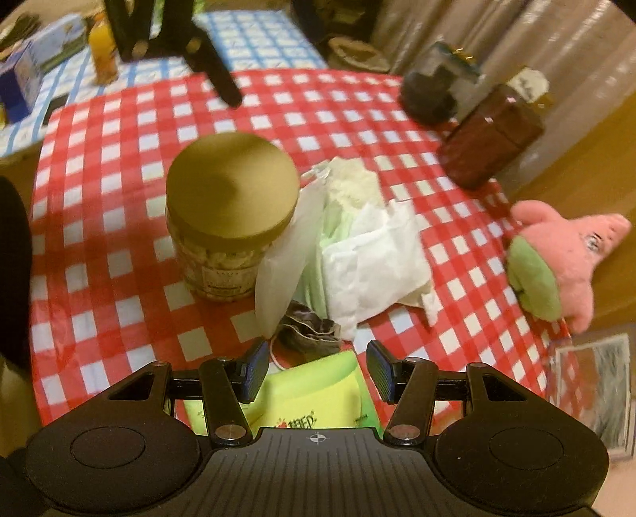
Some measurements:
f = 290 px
checking depth order, the pink star plush @ (557, 259) or the dark grey pouch @ (310, 328) nearer the camera?
In this photo, of the pink star plush @ (557, 259) and the dark grey pouch @ (310, 328), the one closer to the camera is the dark grey pouch.
checking depth order, the surface at (151, 135) or the surface at (135, 67) nearer the camera?
In this photo, of the surface at (151, 135) and the surface at (135, 67), the one closer to the camera is the surface at (151, 135).
checking depth order, the surface at (125, 343) or the surface at (373, 191) nearer the camera?
In this photo, of the surface at (125, 343) and the surface at (373, 191), the one closer to the camera is the surface at (125, 343).
checking depth order, the surface at (94, 98) or the green tissue pack @ (310, 394) nearer the camera?
In this photo, of the surface at (94, 98) and the green tissue pack @ (310, 394), the one closer to the camera is the green tissue pack @ (310, 394).
checking depth order, the gold-lidded jar @ (233, 207) or the surface at (402, 38) nearer the camera?
In this photo, of the gold-lidded jar @ (233, 207) and the surface at (402, 38), the one closer to the camera is the gold-lidded jar @ (233, 207).
Estimate how far from the lens the surface at (391, 287) is.
The estimated depth of the surface at (391, 287) from the camera is 28.5 centimetres.
What is the distance between the surface at (135, 67) and the dark grey pouch @ (310, 328), measured point to point?
The segment joining the surface at (135, 67) and the dark grey pouch @ (310, 328) has a length of 109.8 centimetres.
